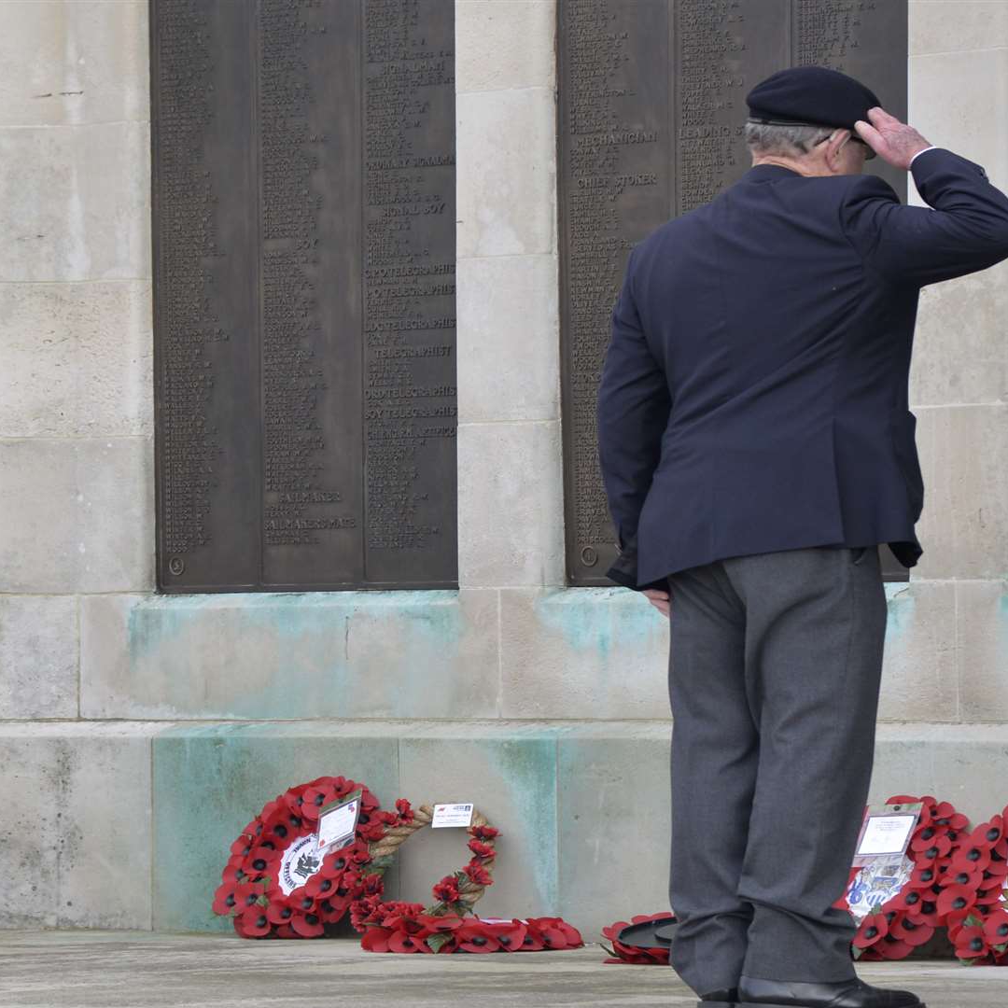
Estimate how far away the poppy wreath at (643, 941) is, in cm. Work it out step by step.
Edge pixels: (602, 935), (674, 935)
True size ≈ 19.4 cm
Size in the image = 674 - 602 = 72 px
Focal length ≈ 4910 px
Depth = focal length · true size / size in the image = 4910 · 19.4 / 72 = 1323.0 cm
